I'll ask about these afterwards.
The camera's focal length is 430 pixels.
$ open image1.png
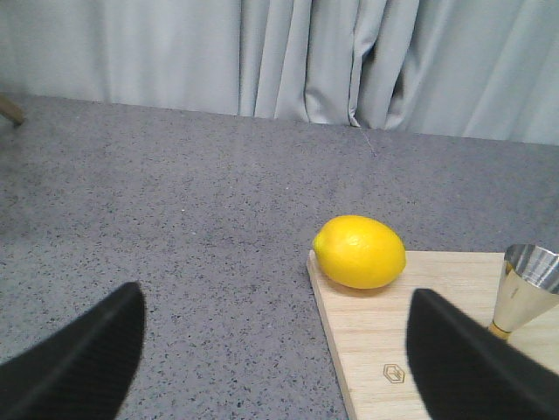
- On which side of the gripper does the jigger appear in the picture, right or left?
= right
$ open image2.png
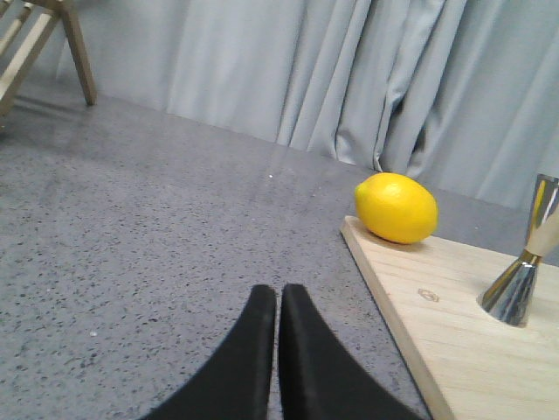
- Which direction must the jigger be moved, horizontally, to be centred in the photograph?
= left
